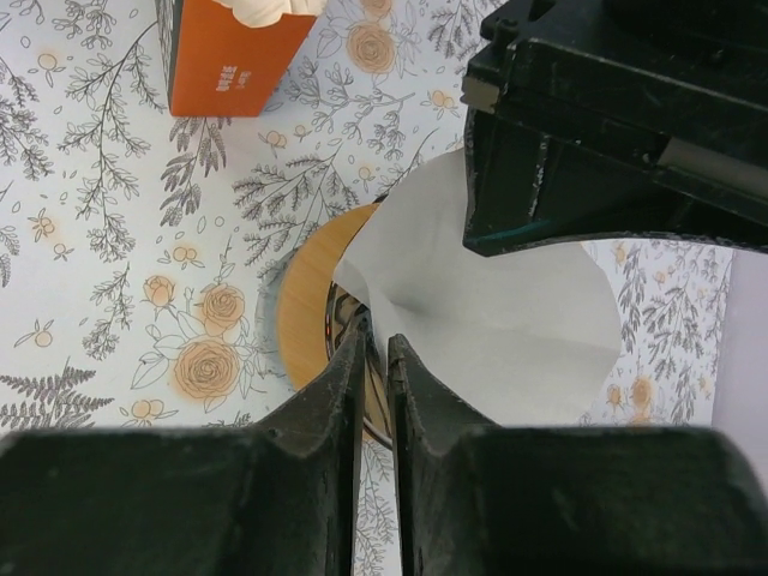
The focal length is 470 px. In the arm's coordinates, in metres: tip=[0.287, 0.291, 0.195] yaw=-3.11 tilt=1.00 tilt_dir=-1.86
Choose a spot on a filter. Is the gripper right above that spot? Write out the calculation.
Filter: pixel (480, 312)
Where the gripper would land: (309, 335)
Error right in the image ~ 0.052 m
Error up in the image ~ 0.009 m
Image right, in the arm's axes = (cos(yaw), sin(yaw)) = (cos(-3.11), sin(-3.11)) = (-1.000, -0.032)
Image up, in the arm's axes = (-sin(yaw), cos(yaw)) = (0.032, -1.000)
Move = error right * image right + error up * image up = 0.052 * (-1.000, -0.032) + 0.009 * (0.032, -1.000) = (-0.052, -0.011) m
New position = tip + move = (0.287, 0.291) + (-0.052, -0.011) = (0.235, 0.280) m
Length of the move = sqrt((-0.052)**2 + (-0.011)**2) = 0.053 m
Lined up (within 0.02 m)? 0.053 >= 0.02, so no
